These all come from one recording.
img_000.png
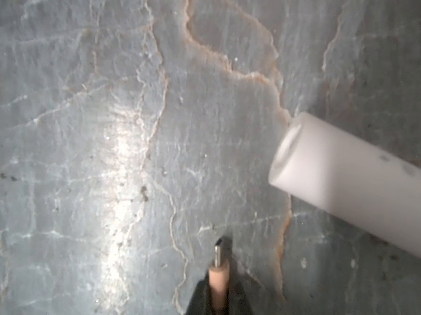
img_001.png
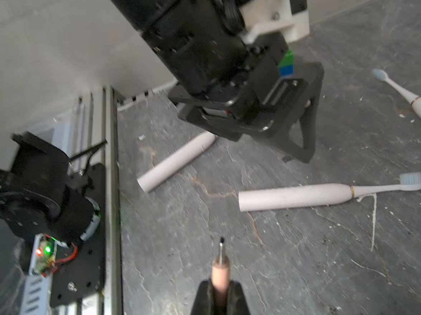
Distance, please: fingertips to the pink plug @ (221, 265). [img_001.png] 1.8 centimetres.
